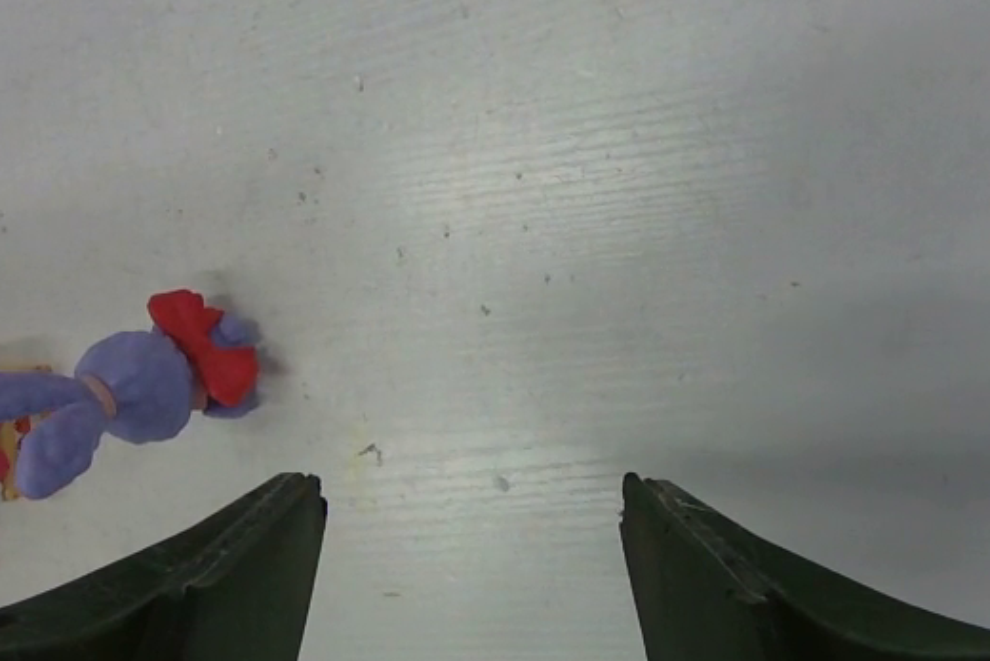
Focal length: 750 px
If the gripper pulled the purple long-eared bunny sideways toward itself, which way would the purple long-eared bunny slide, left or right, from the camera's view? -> Right.
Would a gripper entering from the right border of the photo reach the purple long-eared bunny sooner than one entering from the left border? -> No.
